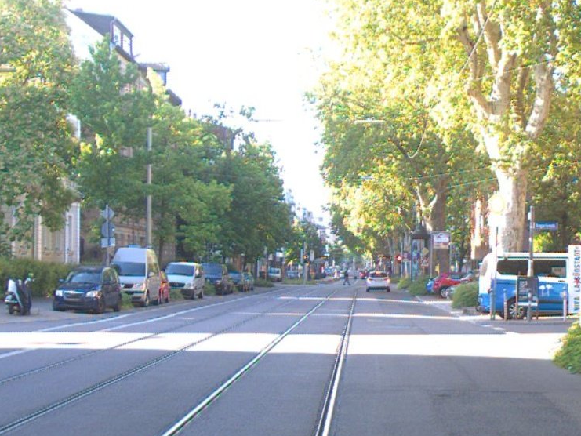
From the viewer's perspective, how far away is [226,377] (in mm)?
18046

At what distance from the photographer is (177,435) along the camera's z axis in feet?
39.1

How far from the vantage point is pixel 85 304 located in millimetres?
44869

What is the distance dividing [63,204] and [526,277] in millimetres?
26711

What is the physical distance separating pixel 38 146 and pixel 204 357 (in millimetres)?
33084

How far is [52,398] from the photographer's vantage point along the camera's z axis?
50.0 ft

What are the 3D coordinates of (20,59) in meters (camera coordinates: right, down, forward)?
(-10.87, -6.12, 52.70)

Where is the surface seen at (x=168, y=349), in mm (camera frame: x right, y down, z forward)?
(-2314, 2407, 24512)

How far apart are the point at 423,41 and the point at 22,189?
16735 millimetres

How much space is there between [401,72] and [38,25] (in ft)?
51.8

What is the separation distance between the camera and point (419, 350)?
77.7 ft

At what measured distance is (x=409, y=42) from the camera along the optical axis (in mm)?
50666

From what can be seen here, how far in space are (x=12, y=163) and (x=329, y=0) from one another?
14.1 m

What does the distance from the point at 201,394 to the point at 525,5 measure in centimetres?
2912

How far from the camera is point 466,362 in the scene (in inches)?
799

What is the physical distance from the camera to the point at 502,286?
1562 inches

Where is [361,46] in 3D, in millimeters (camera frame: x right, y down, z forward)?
(2805, -6347, 49460)

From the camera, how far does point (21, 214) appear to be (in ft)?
167
